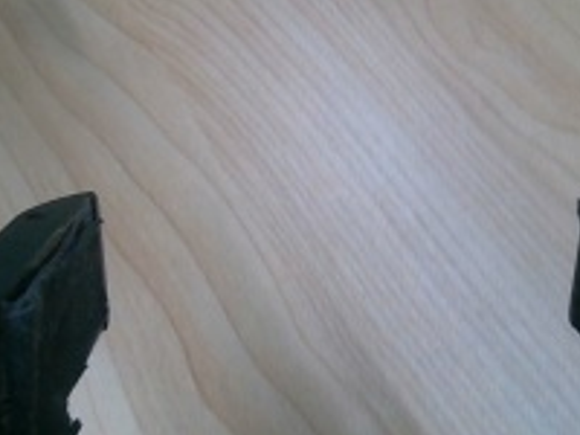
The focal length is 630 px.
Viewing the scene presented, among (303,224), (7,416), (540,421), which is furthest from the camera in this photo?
(303,224)

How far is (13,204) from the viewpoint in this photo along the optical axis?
0.175m

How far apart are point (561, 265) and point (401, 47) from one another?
83 millimetres

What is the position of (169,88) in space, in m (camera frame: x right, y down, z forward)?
(-0.038, -0.040, 0.195)

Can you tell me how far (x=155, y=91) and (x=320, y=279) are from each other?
0.081 metres

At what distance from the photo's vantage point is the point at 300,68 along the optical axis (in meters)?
0.197

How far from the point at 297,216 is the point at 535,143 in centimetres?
7.3

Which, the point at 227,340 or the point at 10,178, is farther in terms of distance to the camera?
the point at 10,178

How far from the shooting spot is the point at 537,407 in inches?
5.79

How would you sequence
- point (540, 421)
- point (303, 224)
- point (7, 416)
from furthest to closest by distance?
point (303, 224) > point (540, 421) > point (7, 416)

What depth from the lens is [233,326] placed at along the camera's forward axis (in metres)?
0.157

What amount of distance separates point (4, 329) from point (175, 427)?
88 millimetres

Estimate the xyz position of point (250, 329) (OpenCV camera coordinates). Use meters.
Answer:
(-0.010, 0.027, 0.157)

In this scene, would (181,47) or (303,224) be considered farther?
(181,47)

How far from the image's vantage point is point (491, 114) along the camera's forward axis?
187mm

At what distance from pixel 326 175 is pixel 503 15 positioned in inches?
3.41

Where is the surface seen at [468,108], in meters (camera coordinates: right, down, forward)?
(0.053, -0.033, 0.188)

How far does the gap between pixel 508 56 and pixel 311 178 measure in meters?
0.078

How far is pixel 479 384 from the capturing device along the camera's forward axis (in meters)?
0.150

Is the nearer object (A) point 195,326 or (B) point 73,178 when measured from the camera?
(A) point 195,326

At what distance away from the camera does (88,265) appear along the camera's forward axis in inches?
3.51

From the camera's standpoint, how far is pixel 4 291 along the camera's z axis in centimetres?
6.8

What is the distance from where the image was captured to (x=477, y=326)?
0.513 feet
